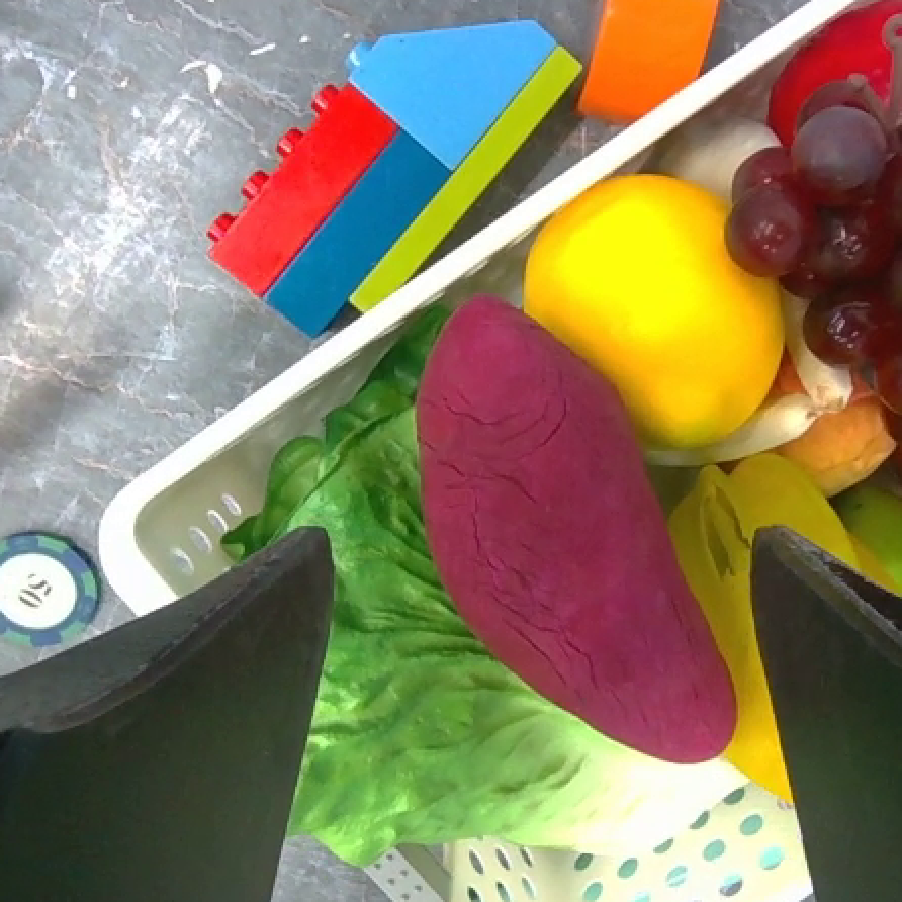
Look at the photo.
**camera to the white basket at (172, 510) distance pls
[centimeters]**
22.6 cm

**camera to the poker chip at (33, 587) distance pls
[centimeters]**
29.1 cm

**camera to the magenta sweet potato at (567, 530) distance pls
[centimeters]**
17.5 cm

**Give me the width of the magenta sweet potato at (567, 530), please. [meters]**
0.048 m

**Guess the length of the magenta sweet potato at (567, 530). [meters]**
0.100 m

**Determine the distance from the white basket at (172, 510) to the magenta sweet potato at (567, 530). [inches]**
4.5 in

